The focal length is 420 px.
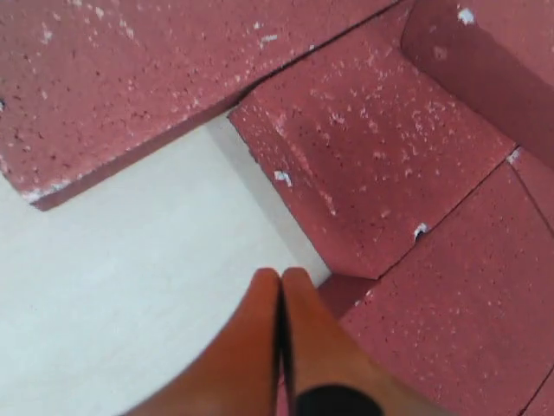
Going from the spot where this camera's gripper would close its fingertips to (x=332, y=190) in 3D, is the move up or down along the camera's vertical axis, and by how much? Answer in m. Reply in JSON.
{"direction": "up", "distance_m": 0.031}

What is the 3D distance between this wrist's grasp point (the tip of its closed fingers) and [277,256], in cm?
13.7

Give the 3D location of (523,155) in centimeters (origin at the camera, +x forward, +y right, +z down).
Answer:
(27.7, 15.9, -2.1)

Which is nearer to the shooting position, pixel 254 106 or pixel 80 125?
pixel 80 125

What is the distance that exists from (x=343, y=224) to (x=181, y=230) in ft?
0.292

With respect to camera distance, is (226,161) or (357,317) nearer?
(357,317)

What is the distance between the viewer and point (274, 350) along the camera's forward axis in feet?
0.275

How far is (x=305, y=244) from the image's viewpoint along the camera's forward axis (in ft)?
0.871

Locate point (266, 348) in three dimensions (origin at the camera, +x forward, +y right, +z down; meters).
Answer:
(0.077, -0.002, 0.029)

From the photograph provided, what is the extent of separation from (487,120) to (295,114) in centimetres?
13.1

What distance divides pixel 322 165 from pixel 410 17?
10.1 cm

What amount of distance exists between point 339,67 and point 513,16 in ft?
0.304

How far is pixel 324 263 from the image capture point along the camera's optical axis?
26.8 centimetres

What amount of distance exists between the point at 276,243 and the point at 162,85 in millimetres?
114

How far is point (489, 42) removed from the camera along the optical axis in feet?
0.722

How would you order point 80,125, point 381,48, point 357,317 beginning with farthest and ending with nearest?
1. point 381,48
2. point 357,317
3. point 80,125

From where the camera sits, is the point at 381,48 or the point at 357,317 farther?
the point at 381,48

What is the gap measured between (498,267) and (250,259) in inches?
5.77

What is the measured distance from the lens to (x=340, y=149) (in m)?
0.227

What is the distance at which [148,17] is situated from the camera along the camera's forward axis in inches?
7.94

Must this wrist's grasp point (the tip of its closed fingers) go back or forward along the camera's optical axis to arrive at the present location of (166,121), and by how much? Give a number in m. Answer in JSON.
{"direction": "forward", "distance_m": 0.076}

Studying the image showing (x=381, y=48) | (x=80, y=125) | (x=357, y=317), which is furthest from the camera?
(x=381, y=48)

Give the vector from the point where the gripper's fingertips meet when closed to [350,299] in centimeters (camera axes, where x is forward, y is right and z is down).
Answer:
(10.4, 3.7, 2.6)

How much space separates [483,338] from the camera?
24.2 centimetres

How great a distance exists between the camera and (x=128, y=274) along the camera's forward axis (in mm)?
223

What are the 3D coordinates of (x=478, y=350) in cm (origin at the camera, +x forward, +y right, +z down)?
(24.0, 11.2, 9.0)

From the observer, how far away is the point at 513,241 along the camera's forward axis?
0.864 feet
